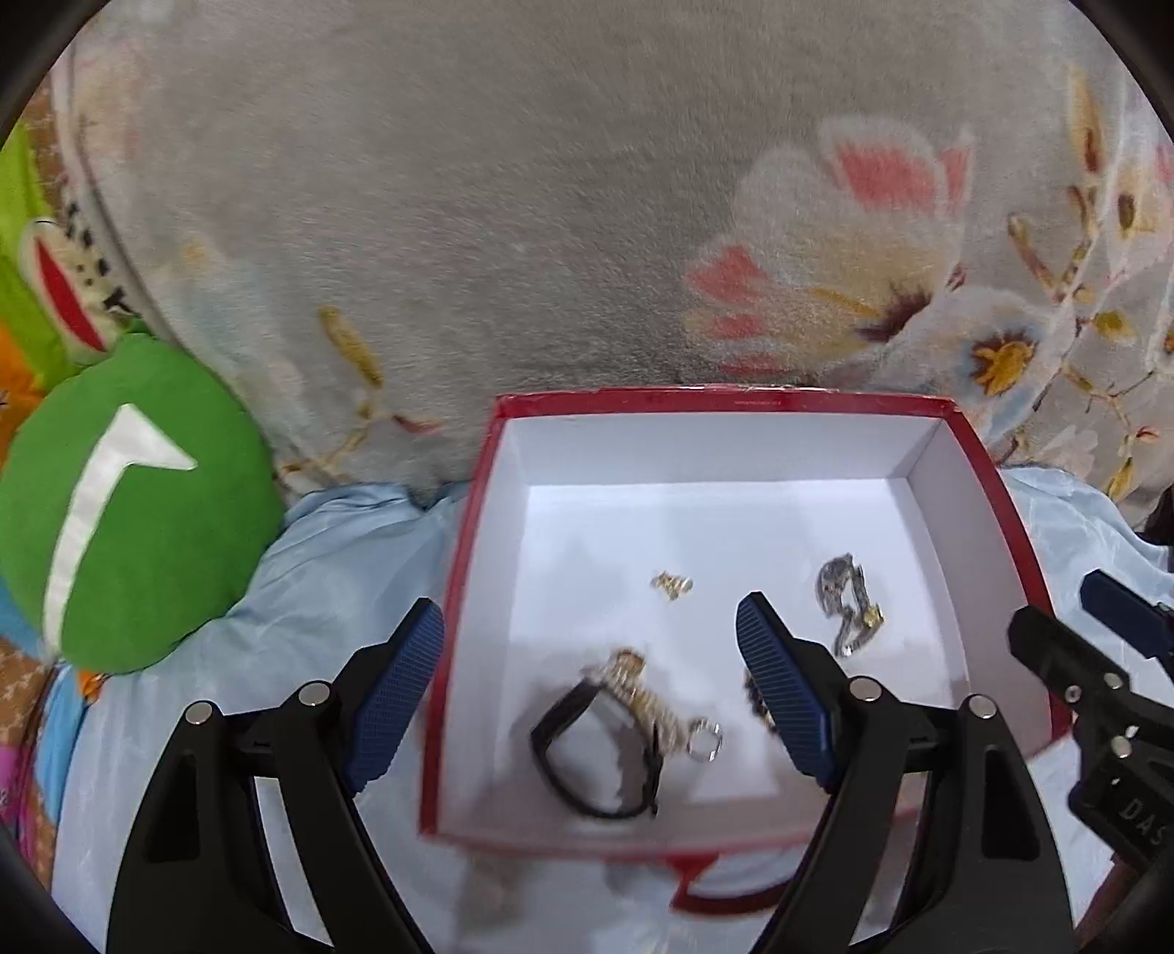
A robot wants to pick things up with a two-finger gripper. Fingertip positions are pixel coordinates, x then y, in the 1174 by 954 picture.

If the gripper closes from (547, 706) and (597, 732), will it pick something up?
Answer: Yes

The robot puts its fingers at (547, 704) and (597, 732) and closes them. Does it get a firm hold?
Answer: Yes

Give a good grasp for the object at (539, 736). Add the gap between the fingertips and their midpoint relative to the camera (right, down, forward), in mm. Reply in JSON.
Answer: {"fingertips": [[557, 691], [605, 728]], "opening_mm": 34, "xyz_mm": [-3, 127, 223]}

